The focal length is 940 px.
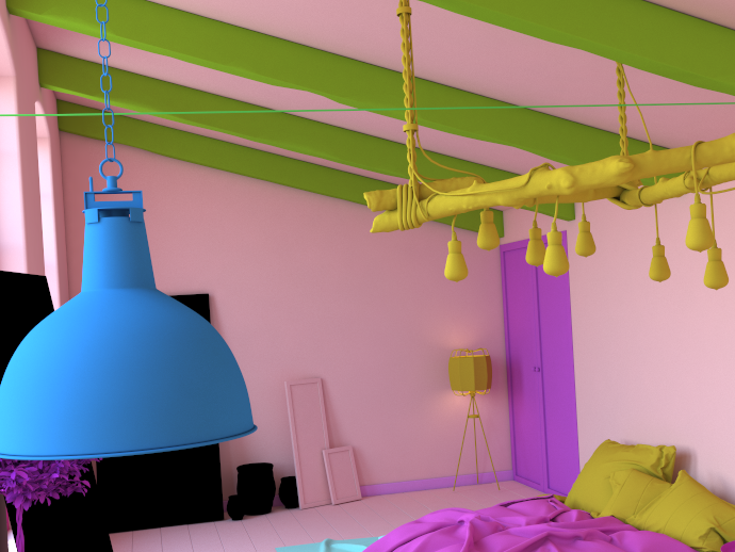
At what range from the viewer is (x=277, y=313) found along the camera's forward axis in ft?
31.9

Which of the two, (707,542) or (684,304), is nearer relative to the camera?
(707,542)

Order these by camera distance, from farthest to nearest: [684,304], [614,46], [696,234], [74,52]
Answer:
1. [74,52]
2. [684,304]
3. [614,46]
4. [696,234]

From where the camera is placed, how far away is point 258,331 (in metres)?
9.66

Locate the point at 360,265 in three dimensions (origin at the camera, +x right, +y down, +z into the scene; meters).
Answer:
(-0.07, -0.10, 9.94)

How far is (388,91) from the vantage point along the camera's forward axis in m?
6.25

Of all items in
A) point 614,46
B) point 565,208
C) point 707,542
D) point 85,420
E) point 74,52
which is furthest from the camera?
point 565,208

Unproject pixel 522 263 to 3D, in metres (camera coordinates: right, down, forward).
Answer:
(1.61, -0.13, 9.77)

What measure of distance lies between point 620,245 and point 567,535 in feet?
9.23

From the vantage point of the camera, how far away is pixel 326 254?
32.4 feet

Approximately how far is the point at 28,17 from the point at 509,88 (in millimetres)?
3006

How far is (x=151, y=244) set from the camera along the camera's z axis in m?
9.46

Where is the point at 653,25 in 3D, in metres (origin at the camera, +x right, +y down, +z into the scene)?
(1.35, -1.18, 4.47)

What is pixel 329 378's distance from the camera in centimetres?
980

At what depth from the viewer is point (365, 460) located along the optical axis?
9850 millimetres

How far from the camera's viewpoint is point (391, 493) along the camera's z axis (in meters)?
9.87

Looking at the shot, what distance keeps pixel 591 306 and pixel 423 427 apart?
261 cm

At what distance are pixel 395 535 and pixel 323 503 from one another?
119 inches

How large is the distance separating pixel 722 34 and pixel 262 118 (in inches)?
166

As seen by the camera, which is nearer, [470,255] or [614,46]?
[614,46]

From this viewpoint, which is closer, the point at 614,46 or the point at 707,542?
the point at 614,46

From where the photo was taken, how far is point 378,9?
5.27 m

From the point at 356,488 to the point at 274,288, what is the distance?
2.22m
